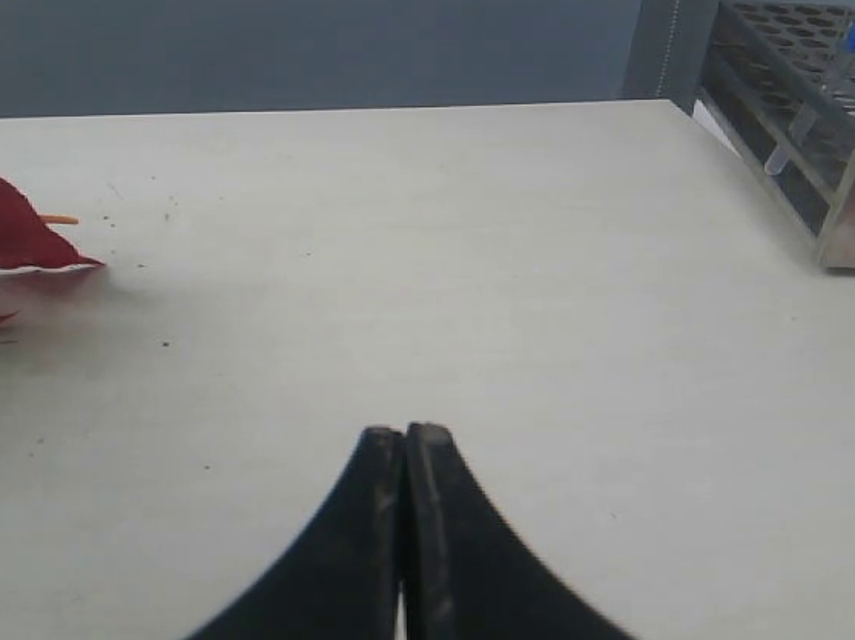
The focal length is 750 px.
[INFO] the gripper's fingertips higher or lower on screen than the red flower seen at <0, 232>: lower
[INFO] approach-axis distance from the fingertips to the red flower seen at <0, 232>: 29.0 cm
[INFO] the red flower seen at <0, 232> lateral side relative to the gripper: left
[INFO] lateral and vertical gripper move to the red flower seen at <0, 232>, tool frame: left by 21.4 cm, down by 4.8 cm
